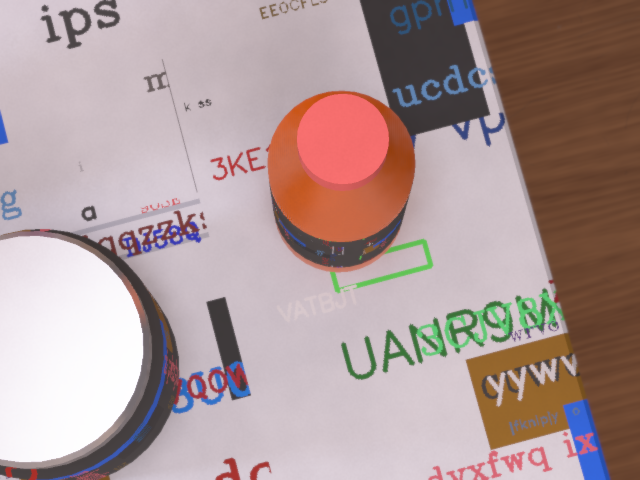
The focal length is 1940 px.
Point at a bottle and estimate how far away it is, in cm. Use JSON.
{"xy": [340, 179], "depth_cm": 63.2}
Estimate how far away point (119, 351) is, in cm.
66.1
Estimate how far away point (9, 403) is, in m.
0.659
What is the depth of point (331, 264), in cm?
74.6
